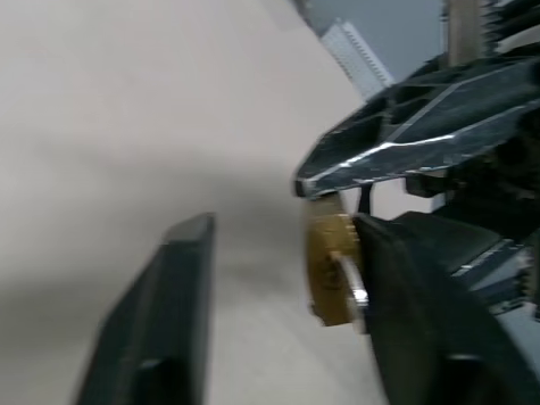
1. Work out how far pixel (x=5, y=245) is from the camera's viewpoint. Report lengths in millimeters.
165mm.
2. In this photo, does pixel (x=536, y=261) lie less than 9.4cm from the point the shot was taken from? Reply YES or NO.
NO.
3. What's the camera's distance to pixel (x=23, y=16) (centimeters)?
23.1cm.
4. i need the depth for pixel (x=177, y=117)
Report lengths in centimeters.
29.3cm.
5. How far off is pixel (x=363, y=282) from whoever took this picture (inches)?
3.8in.
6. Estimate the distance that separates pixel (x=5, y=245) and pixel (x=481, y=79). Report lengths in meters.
0.167m.
